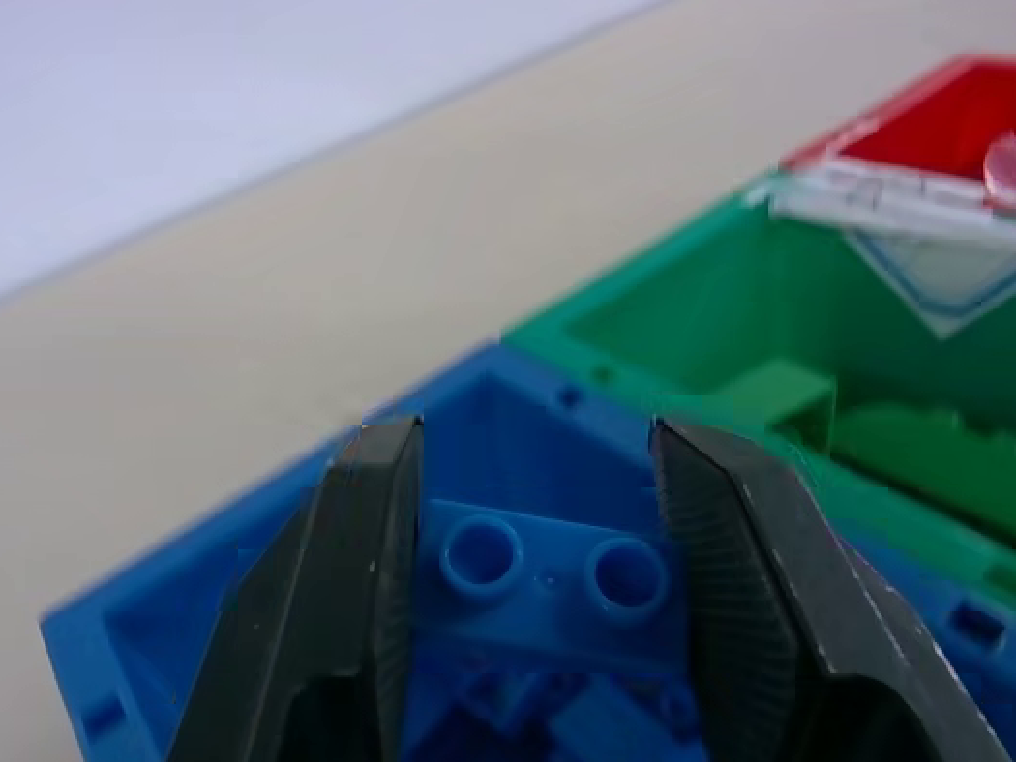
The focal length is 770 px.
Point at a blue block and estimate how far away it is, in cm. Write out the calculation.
Pixel: (538, 592)
Endpoints: (540, 666), (566, 523)
Apparent size = √((566 − 540)² + (666 − 523)²) = 145 px
True size ≈ 1.6 cm
Depth = focal length × true size ÷ apparent size = 770 × 1.6 ÷ 145 = 8.5 cm
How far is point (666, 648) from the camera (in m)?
0.082
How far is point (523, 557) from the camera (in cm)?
8.5
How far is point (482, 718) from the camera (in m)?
0.175
